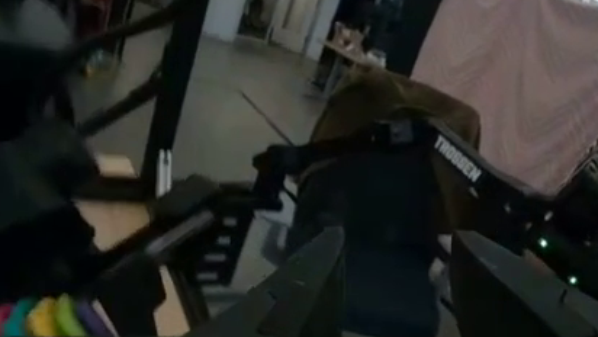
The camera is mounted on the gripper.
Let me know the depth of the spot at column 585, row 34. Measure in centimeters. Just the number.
211.8

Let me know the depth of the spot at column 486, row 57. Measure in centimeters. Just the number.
248.3

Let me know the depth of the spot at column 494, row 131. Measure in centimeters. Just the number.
240.1

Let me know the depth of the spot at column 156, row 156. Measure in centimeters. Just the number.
86.8

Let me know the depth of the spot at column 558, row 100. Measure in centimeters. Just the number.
218.2

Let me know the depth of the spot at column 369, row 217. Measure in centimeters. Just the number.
165.0

